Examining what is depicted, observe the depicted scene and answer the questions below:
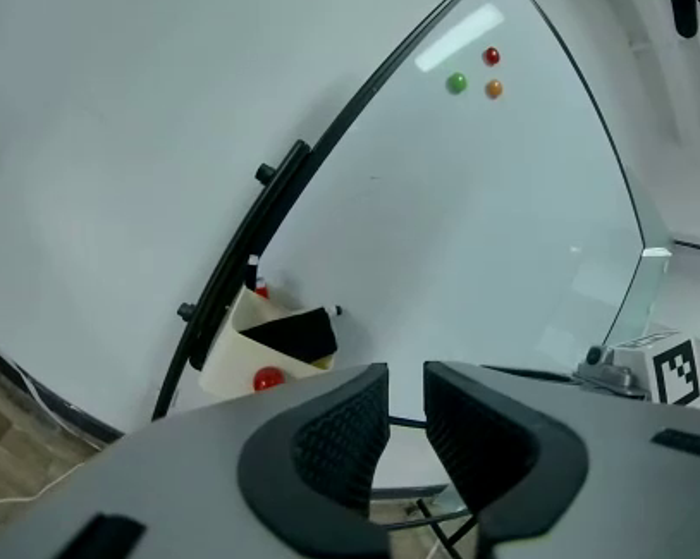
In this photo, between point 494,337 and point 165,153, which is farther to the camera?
point 494,337

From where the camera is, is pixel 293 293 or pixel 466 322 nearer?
pixel 293 293

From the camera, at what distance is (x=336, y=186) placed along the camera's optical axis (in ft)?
1.030

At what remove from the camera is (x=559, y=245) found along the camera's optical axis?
463mm

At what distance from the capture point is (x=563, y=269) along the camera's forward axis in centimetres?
49.0

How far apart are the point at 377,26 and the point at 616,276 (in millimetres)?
1009

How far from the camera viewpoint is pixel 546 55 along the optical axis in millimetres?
309

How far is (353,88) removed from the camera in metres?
0.278

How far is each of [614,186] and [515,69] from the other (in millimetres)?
516

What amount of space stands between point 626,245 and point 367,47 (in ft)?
3.316

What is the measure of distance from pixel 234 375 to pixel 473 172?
41.5 centimetres

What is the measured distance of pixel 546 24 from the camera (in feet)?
0.929

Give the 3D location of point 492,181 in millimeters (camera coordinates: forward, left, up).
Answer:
(367, -235, 161)

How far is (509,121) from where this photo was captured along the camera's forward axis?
33.9 centimetres

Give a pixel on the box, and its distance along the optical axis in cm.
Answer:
[267,351], 25.1 cm

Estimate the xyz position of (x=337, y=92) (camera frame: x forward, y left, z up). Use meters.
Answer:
(0.276, 0.023, 0.231)

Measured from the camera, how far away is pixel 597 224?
492 mm

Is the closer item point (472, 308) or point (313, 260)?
point (313, 260)
